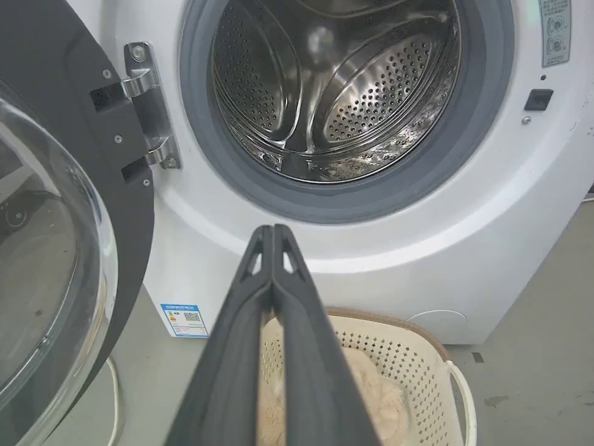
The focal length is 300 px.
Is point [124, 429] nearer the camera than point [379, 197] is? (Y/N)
N.
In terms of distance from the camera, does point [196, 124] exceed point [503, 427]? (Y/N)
N.
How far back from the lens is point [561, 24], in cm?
26.7 cm.
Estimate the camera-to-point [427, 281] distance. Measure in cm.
46.5 cm.
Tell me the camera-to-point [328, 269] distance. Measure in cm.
46.1 cm.
